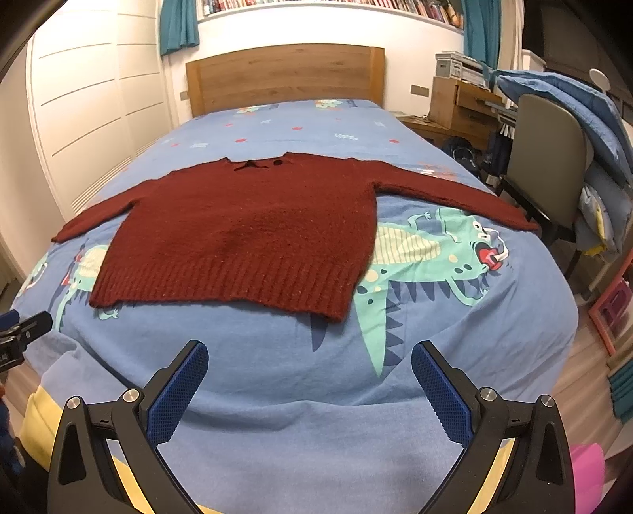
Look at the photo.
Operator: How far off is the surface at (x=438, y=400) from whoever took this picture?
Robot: 7.7 centimeters
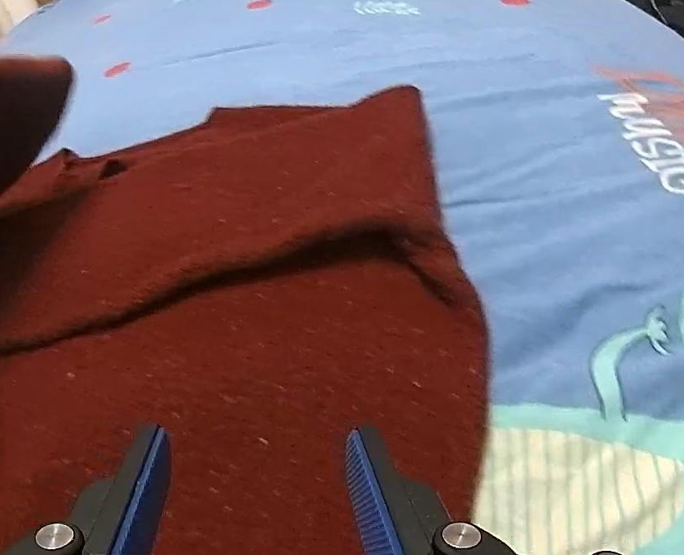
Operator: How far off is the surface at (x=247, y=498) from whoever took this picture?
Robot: 20.9 centimeters
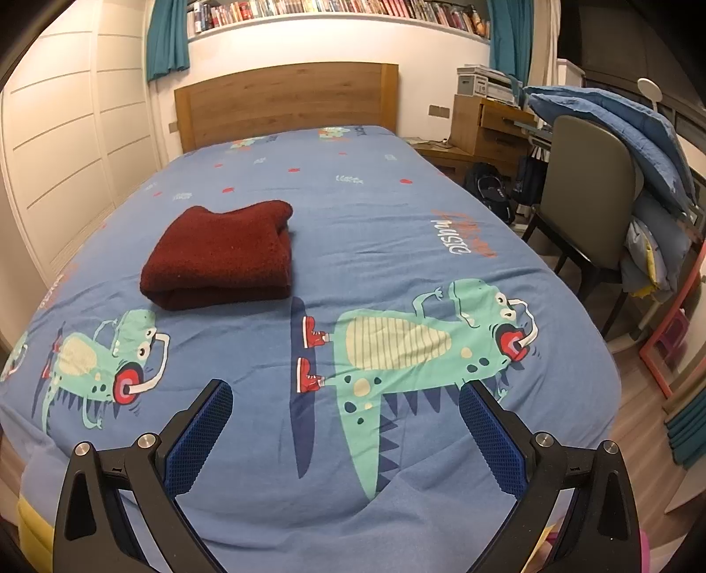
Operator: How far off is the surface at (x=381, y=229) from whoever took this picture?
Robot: 54.7 centimeters
